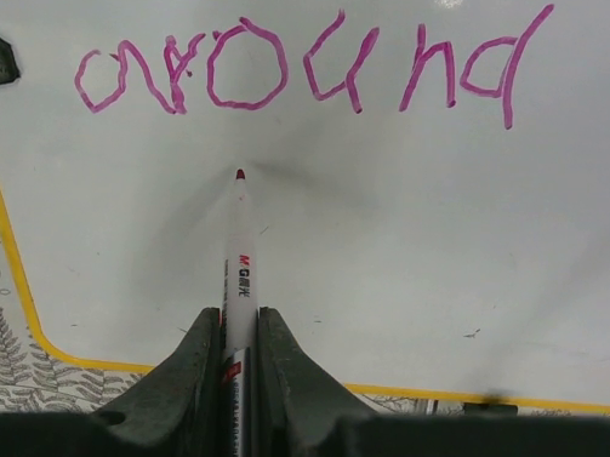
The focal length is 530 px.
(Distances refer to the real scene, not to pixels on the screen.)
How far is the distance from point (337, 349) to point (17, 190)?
0.520 ft

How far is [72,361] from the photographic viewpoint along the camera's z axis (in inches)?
10.08

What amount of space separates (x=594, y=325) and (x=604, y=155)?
0.089 m

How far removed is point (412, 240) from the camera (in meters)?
0.215

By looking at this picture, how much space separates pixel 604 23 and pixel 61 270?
218mm

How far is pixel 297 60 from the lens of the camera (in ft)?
0.564

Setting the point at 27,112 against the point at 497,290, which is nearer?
the point at 27,112

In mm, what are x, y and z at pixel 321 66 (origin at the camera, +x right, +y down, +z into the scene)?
(5, -52, 173)

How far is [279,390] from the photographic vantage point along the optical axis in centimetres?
8.8

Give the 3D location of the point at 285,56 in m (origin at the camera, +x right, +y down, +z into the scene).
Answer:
(-0.007, -0.055, 0.171)

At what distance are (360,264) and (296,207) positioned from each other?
39mm

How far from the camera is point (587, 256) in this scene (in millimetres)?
221

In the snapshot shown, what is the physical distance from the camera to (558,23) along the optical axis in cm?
16.9

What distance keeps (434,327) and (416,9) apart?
0.139 meters

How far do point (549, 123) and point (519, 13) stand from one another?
0.040 meters

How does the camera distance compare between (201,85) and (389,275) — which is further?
(389,275)

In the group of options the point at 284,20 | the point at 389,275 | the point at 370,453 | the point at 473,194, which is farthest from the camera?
the point at 389,275

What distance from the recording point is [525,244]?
217mm

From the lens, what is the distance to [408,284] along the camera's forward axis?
22.8 centimetres

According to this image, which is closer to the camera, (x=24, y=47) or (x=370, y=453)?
(x=370, y=453)

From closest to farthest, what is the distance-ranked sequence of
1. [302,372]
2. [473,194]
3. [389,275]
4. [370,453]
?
[370,453] → [302,372] → [473,194] → [389,275]

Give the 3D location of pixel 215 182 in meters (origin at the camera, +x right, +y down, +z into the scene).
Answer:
(-0.034, -0.017, 0.197)

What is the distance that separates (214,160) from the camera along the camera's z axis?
192mm
